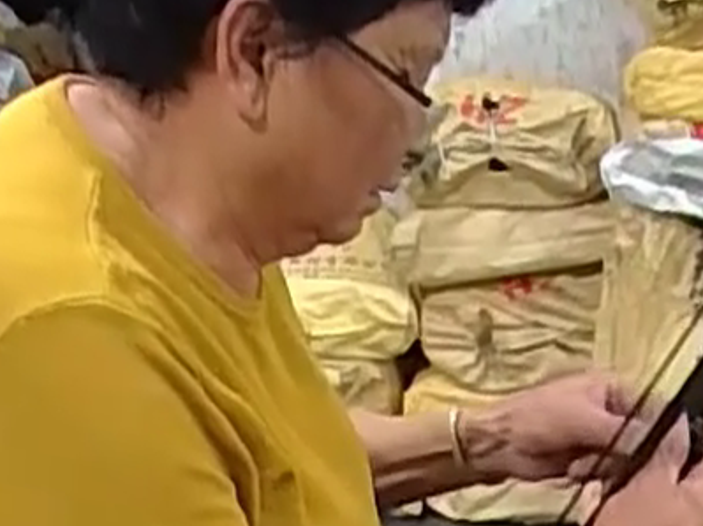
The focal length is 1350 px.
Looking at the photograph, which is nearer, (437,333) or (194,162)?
(194,162)

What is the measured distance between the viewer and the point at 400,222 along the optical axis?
2273mm

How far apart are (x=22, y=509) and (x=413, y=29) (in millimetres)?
330

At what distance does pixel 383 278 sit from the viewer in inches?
91.19

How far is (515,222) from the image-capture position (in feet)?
7.501

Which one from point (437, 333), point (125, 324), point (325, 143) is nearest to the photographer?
point (125, 324)

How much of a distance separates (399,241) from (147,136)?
1.583m

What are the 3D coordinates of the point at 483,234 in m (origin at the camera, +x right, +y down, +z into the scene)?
(0.224, -0.047, 2.293)

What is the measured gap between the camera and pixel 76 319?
618 millimetres

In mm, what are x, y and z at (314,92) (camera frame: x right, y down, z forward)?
(-19, -87, 692)

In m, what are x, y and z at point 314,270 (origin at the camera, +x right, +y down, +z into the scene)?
(-0.064, 0.013, 2.351)

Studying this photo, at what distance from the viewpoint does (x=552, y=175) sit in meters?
2.222

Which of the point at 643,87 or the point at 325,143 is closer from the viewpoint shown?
the point at 325,143

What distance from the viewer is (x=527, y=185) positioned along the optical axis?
2269mm

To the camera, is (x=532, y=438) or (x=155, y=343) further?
(x=532, y=438)

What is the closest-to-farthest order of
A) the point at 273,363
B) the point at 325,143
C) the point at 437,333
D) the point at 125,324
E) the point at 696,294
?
the point at 125,324 → the point at 325,143 → the point at 273,363 → the point at 696,294 → the point at 437,333

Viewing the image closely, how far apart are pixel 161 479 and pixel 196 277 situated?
0.461ft

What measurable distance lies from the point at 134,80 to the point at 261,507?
9.72 inches

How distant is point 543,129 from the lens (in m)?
2.233

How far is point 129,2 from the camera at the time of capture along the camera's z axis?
0.720m

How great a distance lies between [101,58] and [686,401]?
15.38 inches

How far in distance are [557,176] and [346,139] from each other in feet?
5.087

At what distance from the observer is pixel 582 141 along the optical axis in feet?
7.092
